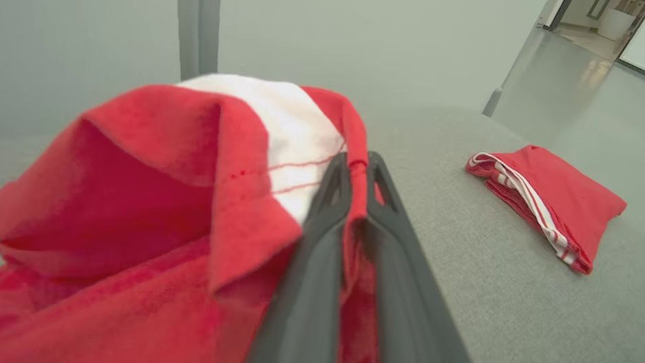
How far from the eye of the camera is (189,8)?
578 mm

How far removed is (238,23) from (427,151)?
0.448 m

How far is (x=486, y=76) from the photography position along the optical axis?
1.064m

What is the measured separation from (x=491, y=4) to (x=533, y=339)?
0.895m

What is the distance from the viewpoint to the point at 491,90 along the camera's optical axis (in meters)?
1.123

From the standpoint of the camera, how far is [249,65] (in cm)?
70.9

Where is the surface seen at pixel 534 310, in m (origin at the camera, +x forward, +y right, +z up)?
(0.304, 0.194, -0.119)

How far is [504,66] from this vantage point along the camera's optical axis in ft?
3.467

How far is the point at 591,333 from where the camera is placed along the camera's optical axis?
303 mm

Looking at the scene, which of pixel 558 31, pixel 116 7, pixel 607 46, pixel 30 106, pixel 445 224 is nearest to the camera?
pixel 445 224

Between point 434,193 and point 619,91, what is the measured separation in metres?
3.141

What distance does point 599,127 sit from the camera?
1.857 meters

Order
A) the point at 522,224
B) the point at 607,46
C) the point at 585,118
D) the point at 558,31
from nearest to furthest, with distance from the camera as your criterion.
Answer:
the point at 522,224, the point at 585,118, the point at 607,46, the point at 558,31

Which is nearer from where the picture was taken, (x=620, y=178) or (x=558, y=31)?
(x=620, y=178)

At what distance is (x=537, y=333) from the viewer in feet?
0.946

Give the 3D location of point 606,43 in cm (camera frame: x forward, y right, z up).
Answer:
(330.8, 317.0, 151.9)

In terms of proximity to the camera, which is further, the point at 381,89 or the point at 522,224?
the point at 381,89

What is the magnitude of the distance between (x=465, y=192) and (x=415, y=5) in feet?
1.878

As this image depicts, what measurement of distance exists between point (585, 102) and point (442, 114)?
2.231m

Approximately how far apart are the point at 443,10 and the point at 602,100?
2218 millimetres

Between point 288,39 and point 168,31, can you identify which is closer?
point 168,31

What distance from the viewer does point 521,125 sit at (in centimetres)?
168.8

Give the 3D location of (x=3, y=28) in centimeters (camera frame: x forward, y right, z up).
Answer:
(48.7, -47.6, 22.6)
